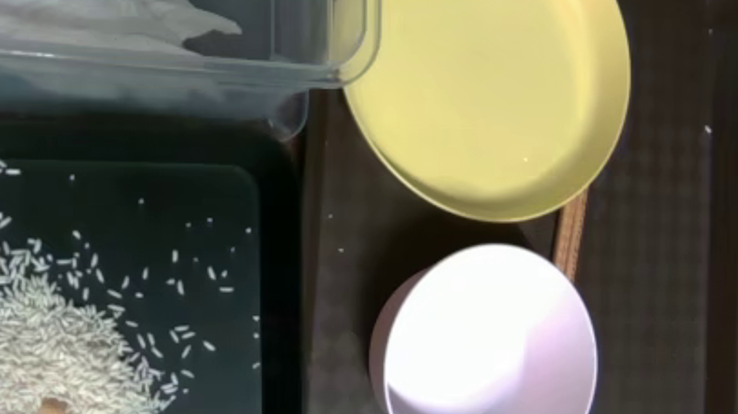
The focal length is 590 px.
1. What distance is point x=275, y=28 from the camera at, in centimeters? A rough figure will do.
It's 31 centimeters away.
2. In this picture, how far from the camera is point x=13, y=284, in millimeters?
Estimated at 248 millimeters.
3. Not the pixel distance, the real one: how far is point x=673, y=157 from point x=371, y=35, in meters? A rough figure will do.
0.28 meters
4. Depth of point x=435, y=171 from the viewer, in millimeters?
About 340 millimeters from the camera.
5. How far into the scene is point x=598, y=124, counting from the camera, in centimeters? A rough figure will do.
The depth is 37 centimeters.
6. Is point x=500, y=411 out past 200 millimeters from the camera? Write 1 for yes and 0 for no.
1
